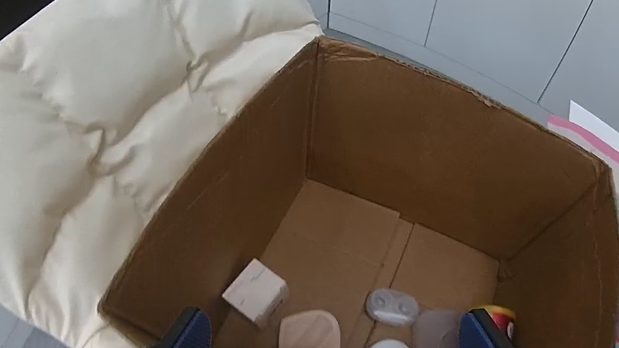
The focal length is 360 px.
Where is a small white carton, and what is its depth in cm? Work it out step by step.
Position in the image: (255, 291)
Opposite edges: (240, 313), (272, 271)
Size in pixels = sqrt((272 - 240)^2 + (313 - 271)^2) = 53 px
Actual size: about 5.2 cm
Depth = focal length * actual size / size in pixels = 360 * 5.2 / 53 = 35.3 cm
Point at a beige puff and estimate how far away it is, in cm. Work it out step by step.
Position in the image: (308, 340)
Opposite edges: (277, 341), (340, 341)
Size in pixels = 340 - 277 = 63 px
Actual size: about 6.4 cm
Depth = focal length * actual size / size in pixels = 360 * 6.4 / 63 = 36.6 cm
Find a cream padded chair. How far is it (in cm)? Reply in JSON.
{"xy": [94, 128], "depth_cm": 28.7}
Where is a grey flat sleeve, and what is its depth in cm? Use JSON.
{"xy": [437, 344], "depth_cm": 34.8}
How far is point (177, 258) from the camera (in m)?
0.224
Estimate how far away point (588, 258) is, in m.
0.244
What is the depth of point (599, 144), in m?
0.498
